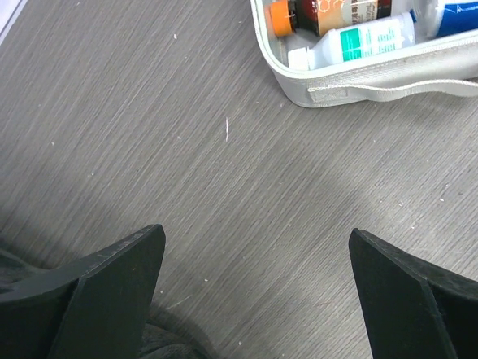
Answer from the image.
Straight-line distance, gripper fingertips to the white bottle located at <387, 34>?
Something like 19.7 cm.
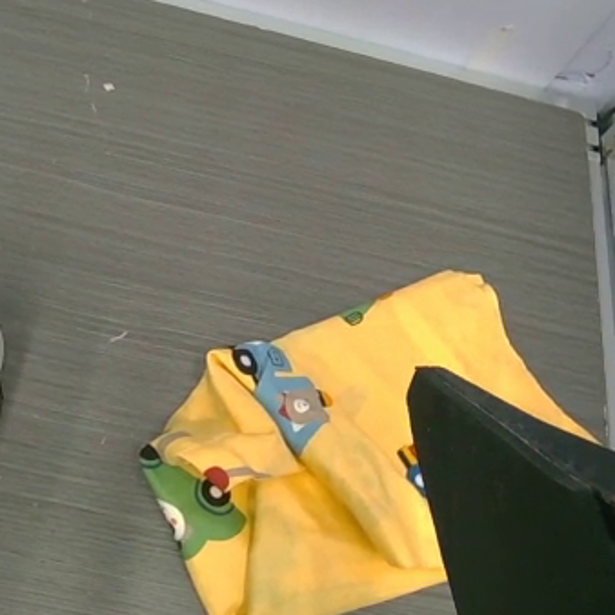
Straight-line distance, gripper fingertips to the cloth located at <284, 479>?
Something like 27.1 cm.
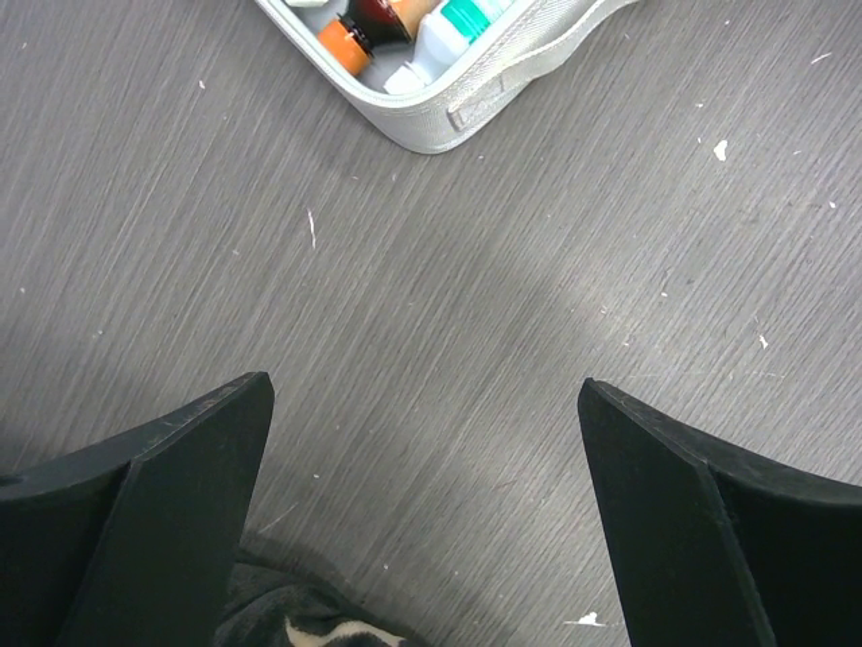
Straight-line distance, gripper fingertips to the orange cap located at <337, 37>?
Something like 22.2 cm.
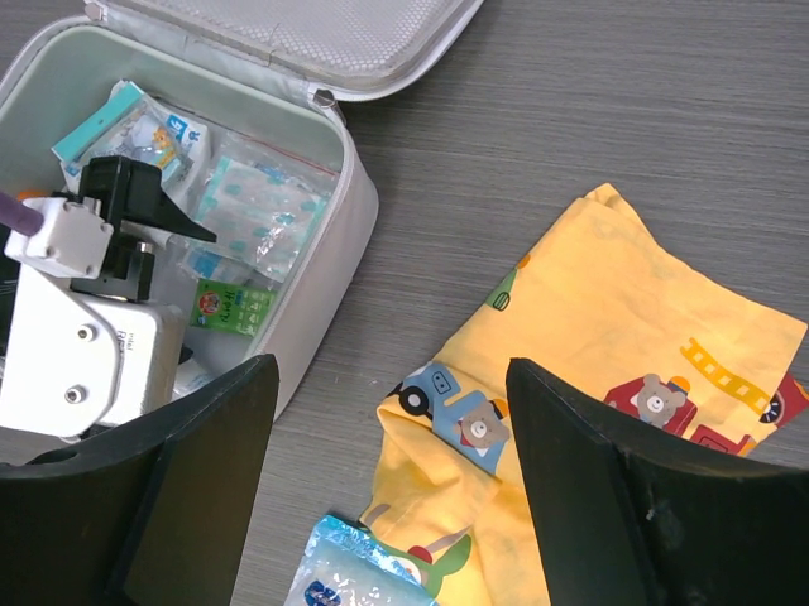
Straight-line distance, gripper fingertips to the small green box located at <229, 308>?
Something like 21.4 cm.
